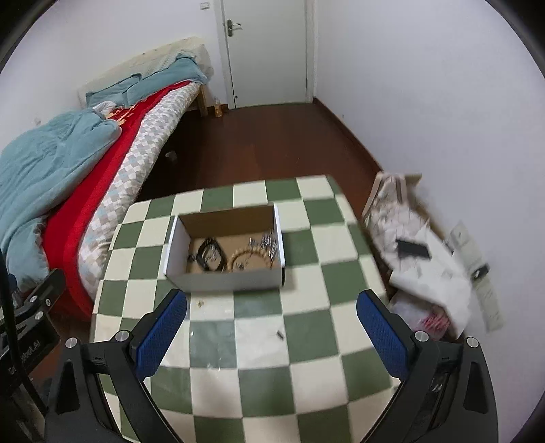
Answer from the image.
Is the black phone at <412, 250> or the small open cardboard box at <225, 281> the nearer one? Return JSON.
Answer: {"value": "small open cardboard box"}
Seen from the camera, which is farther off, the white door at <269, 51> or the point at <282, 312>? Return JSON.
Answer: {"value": "white door at <269, 51>"}
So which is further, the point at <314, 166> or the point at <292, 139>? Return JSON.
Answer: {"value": "point at <292, 139>"}
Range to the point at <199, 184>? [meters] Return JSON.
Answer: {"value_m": 1.224}
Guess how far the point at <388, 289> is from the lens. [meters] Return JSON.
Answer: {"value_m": 0.762}
